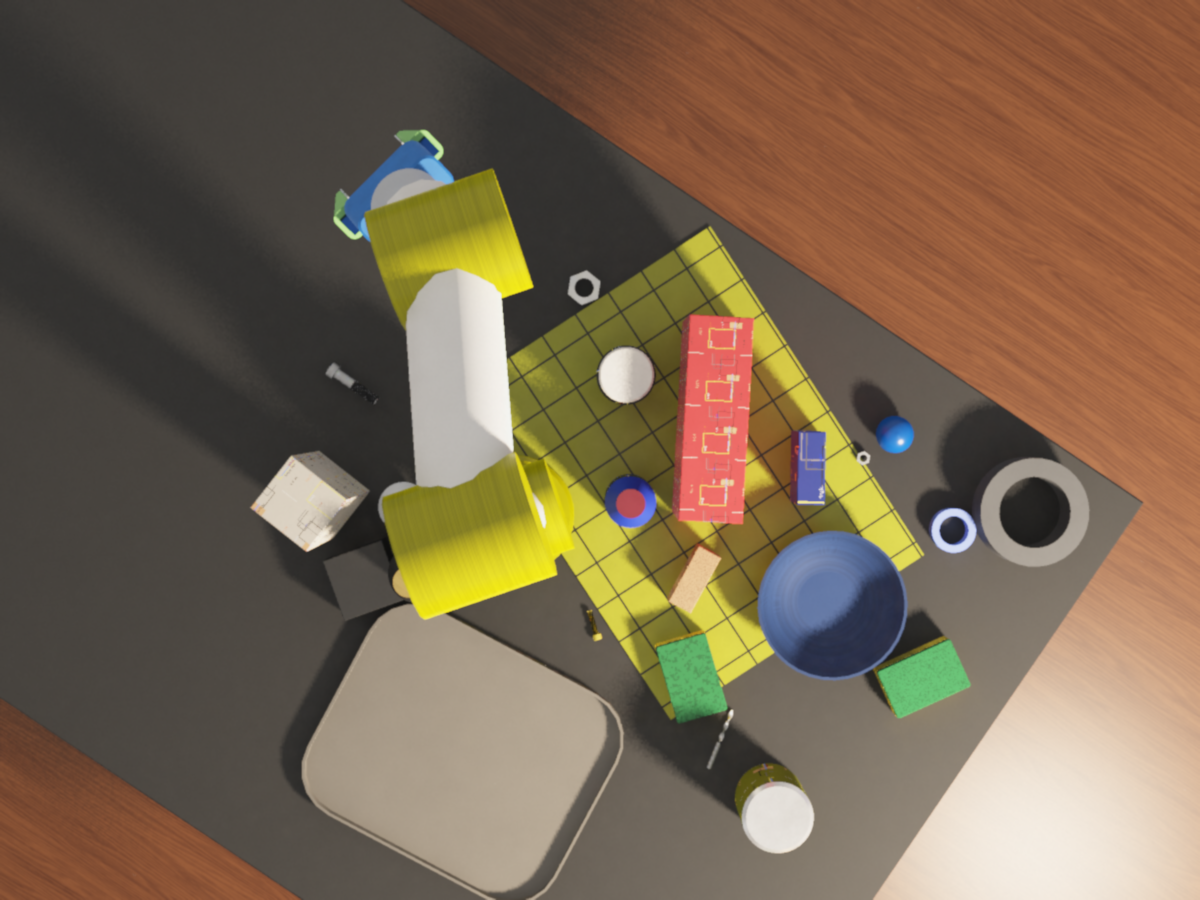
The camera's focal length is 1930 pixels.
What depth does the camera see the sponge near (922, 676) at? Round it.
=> 2.1m
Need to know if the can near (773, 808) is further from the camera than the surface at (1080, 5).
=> no
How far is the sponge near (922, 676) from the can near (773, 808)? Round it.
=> 0.2m
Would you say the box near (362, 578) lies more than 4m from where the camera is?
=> no
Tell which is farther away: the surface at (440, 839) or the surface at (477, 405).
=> the surface at (440, 839)
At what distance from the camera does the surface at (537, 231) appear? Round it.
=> 2.1m
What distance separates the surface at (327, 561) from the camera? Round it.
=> 2.0m
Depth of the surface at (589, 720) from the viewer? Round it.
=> 2.1m
